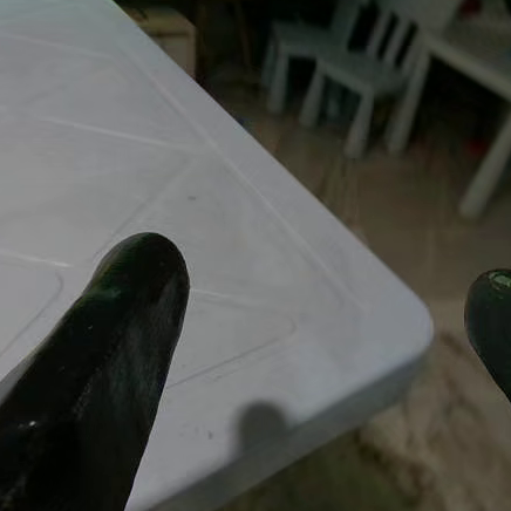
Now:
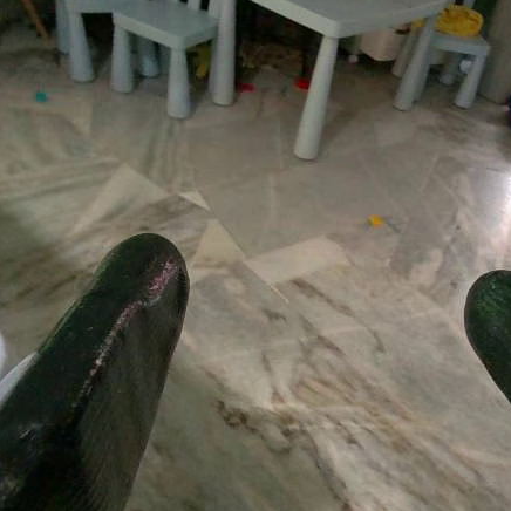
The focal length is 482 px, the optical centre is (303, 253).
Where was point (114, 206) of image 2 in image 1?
hidden
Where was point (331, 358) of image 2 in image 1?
[469, 422]
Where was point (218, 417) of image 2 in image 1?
[352, 447]
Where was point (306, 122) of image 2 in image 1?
[478, 183]
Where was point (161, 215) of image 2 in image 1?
hidden
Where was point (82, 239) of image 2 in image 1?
hidden
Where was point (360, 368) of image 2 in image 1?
[500, 441]
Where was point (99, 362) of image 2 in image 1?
on the gripper
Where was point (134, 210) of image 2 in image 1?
hidden
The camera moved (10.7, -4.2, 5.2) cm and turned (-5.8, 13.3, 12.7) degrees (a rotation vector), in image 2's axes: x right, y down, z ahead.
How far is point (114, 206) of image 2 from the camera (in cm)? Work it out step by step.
In image 1: hidden, so can't triangulate
Depth by eye ≈ 129.2 cm
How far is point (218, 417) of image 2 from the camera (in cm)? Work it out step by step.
In image 1: (352, 447)
Lens distortion: small
With the camera's turn undone = (352, 447) rotated by (5.8, -13.3, -12.7) degrees = (275, 389)
Disparity in x = 275 − 218 = 57 px
Pixels from centre = 275 − 303 = -28 px
Depth = (focal length × move right − pixels from centre × move ahead) / disparity = (482 × 10.7 − (-28) × 5.2) / 57 = (5157.4 − (-145.6)) / 57 = 5303 / 57 = 93.0 cm
